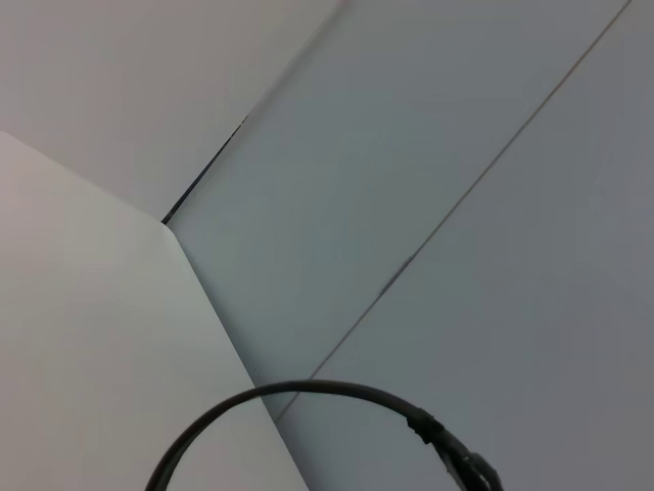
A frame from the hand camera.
what is distance of point (615, 189) to the camera
[centimeters] Digits only.
46.2

Camera-to-point (40, 396) range in centimeters? Digits only.
37.6

Which object, point (177, 201) or point (137, 296), has more distance to the camera?
point (177, 201)

If I drew a straight line from point (446, 98) to point (137, 296), how long would it be in centimeters? Digits only.
36.0

Estimate the depth separation of point (132, 149) relative to point (446, 98). [centimeters] Digits only.
17.7

What depth does the camera see point (13, 99) at in centimeters? Digits only.
70.6

What is the direct line distance between point (132, 149) and point (177, 201) in centimeters? Digits only.
9.7

